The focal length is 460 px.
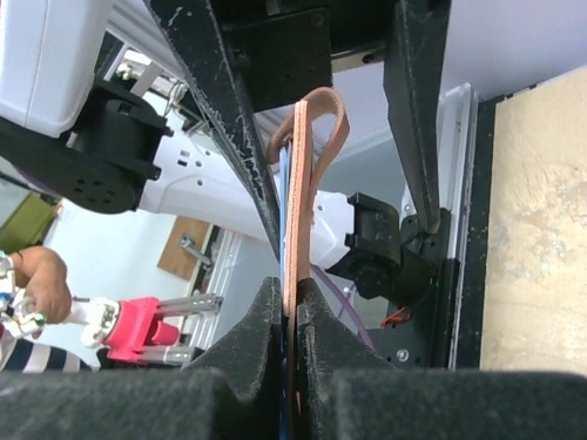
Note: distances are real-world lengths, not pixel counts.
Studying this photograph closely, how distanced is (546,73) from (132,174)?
0.508 metres

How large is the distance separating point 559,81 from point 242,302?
23.38 inches

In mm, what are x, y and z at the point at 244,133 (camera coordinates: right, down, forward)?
(-17, -30, 162)

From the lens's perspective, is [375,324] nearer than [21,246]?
Yes

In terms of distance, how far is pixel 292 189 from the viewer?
13.5 centimetres

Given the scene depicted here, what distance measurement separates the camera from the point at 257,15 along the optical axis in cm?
17.1

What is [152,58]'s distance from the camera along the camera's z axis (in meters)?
0.687

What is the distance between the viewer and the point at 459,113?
2.092 feet

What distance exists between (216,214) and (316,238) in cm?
9.7

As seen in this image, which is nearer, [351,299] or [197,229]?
[351,299]

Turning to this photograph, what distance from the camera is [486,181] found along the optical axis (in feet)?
1.821

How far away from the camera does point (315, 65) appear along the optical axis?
19.4 centimetres

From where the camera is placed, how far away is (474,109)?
0.631 m

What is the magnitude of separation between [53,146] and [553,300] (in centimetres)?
44.9

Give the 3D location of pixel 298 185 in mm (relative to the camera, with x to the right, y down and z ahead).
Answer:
(1, -10, 134)

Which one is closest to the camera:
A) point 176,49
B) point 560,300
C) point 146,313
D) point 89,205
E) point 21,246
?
point 176,49

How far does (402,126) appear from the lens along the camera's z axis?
0.177 meters

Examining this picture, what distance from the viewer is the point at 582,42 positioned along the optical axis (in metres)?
0.525

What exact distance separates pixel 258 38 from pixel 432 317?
409 mm

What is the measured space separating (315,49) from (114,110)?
252 millimetres

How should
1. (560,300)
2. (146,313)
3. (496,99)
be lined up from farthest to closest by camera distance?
1. (146,313)
2. (496,99)
3. (560,300)

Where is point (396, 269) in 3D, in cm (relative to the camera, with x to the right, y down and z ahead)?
(10.6, 5.1, 47.7)
